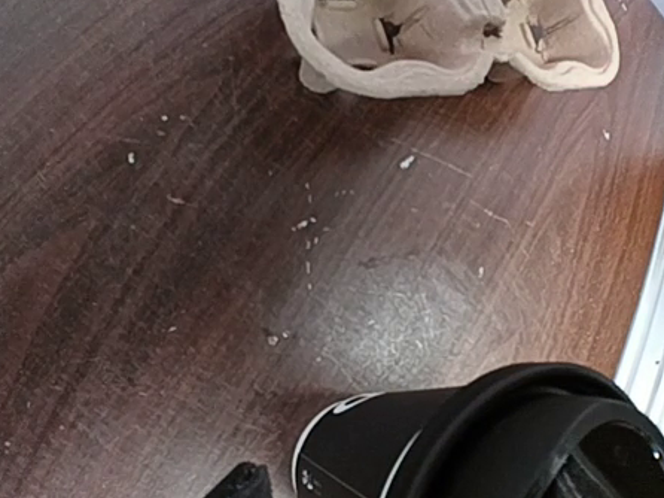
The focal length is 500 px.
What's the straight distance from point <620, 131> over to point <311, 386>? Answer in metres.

0.279 m

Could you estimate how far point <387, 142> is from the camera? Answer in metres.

0.231 m

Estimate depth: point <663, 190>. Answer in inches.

12.6 in

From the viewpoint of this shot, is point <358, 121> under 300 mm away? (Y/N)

Y

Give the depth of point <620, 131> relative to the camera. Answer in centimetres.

31.0 cm

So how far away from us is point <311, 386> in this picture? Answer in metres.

0.196 m

